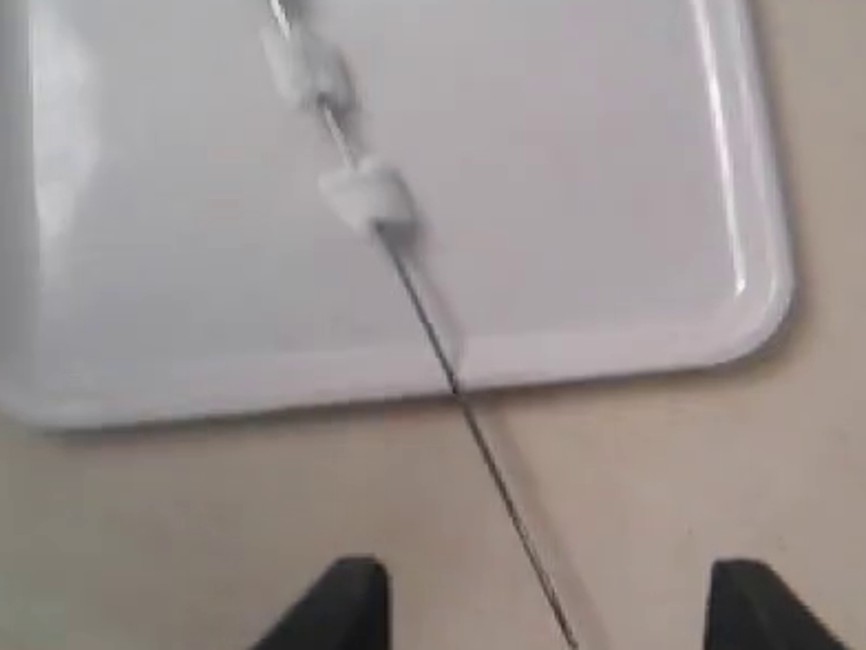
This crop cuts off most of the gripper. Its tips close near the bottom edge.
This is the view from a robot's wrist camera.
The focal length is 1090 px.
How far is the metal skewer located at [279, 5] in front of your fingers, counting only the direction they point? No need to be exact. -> Around 0.30 meters forward.
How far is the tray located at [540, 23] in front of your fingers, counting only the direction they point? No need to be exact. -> Around 0.30 meters forward.
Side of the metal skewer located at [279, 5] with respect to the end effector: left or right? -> I'm going with left.
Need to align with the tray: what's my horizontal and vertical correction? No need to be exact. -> Adjust 0.00 meters left and 0.05 meters up.
